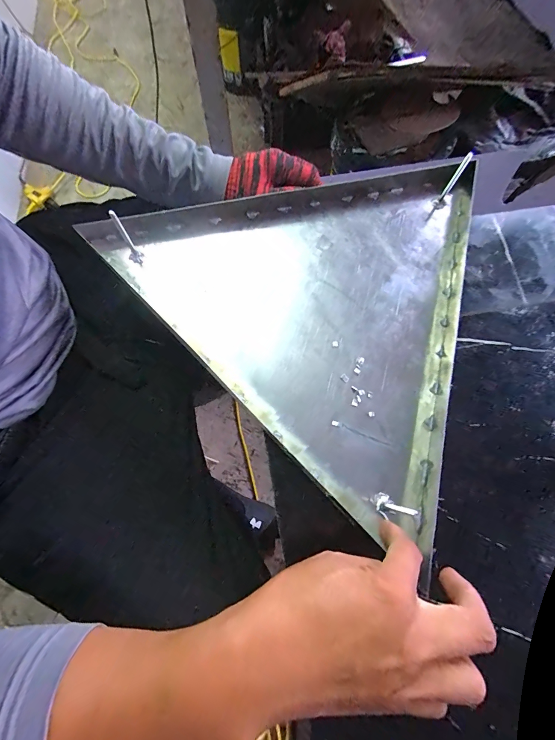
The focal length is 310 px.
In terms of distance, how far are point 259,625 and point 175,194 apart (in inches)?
16.46

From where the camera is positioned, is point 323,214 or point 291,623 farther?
point 323,214

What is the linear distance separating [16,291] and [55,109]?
189 mm

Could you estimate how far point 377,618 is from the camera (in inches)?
6.79

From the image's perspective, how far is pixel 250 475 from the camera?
2.775 feet

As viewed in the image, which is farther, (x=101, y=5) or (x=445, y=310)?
(x=101, y=5)

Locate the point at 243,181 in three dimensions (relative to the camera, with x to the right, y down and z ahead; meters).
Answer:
(-0.040, -0.222, 0.365)

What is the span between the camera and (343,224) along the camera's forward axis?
37.1cm

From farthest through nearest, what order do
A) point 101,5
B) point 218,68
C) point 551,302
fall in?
point 101,5 → point 218,68 → point 551,302

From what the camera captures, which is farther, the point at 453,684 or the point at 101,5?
the point at 101,5

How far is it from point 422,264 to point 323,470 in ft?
0.842

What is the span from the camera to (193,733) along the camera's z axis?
157mm

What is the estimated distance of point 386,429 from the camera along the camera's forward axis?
0.299 m

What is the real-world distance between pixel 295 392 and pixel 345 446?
69mm

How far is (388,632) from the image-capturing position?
0.559 feet

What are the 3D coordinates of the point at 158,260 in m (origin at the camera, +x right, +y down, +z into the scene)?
(-0.137, -0.127, 0.360)

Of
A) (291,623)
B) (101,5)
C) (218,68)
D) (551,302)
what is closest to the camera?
(291,623)

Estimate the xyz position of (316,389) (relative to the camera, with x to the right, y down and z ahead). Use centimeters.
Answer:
(3.8, 1.8, 30.9)

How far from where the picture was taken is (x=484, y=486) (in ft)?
0.961

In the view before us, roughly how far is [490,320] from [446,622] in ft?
0.939

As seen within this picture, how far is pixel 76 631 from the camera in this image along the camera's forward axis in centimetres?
21.7

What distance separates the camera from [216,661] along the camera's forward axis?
165mm

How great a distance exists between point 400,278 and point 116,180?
0.349 metres
